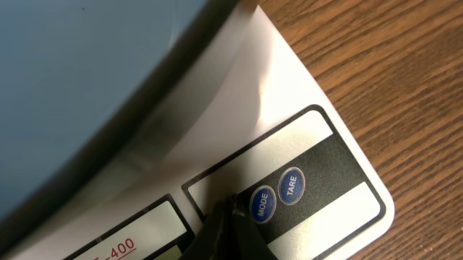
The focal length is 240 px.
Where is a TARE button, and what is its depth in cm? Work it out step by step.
Position in the image: (291, 183)
Edges: (291, 167), (291, 204)
Apparent size = 204 - 167 = 37 px
True size ≈ 1.5 cm
Distance = focal length · true size / apparent size = 240 · 1.5 / 37 = 9.7 cm
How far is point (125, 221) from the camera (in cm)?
9.7
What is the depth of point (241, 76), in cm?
10.6
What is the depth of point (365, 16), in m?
0.130
